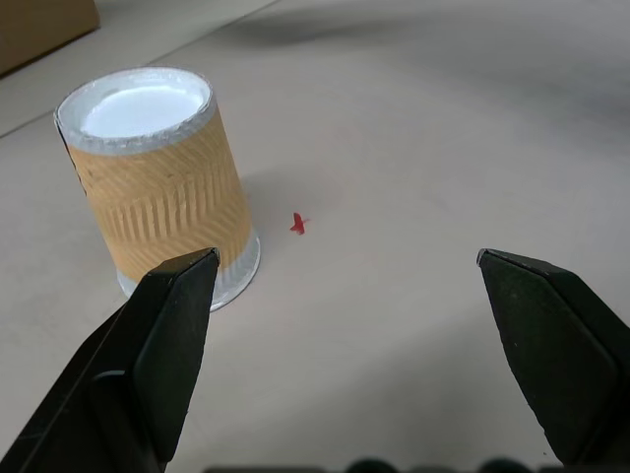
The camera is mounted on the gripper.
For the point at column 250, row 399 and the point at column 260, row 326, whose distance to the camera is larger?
point at column 260, row 326
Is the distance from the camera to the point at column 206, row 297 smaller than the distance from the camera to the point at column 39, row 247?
Yes
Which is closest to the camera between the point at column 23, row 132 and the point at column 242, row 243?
point at column 242, row 243
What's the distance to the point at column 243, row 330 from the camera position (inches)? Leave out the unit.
6.5
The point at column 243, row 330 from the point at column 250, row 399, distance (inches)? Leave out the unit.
1.2
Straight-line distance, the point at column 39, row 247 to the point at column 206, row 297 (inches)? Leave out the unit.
6.2
